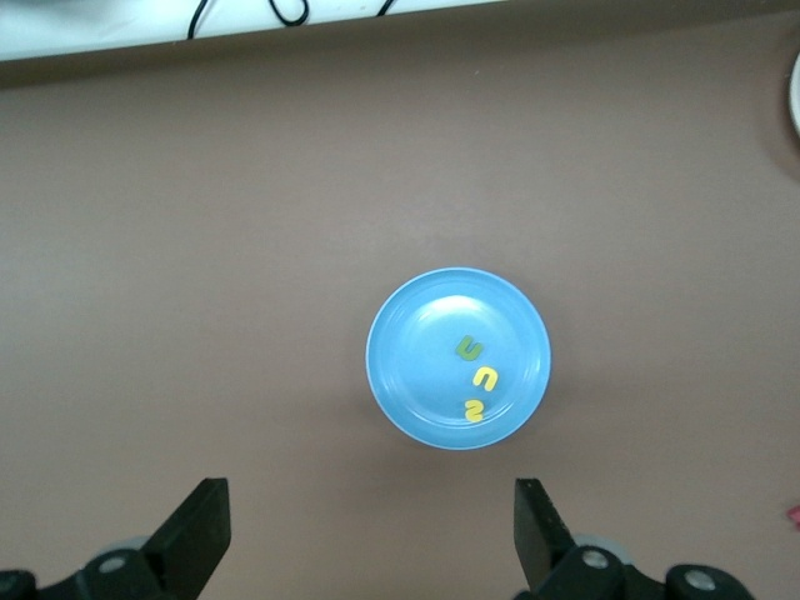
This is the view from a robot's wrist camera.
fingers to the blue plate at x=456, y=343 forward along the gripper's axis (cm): 37.8
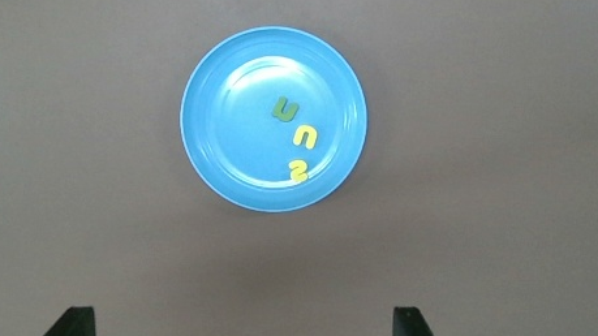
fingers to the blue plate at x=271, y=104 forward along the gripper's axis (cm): 39.6
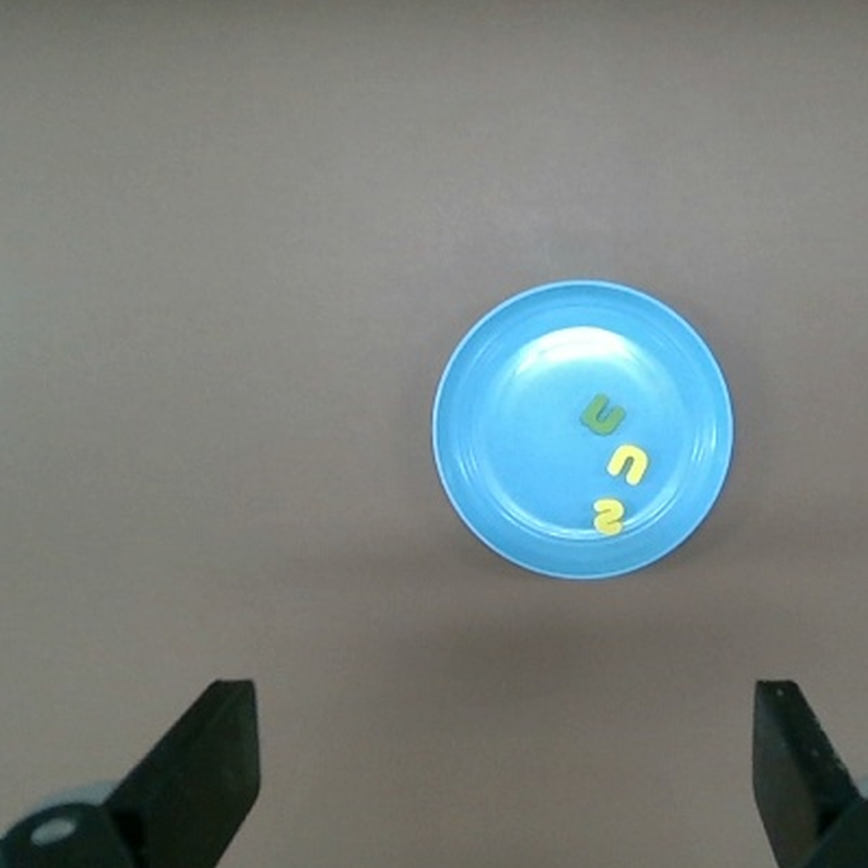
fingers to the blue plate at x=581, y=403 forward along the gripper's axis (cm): 41.4
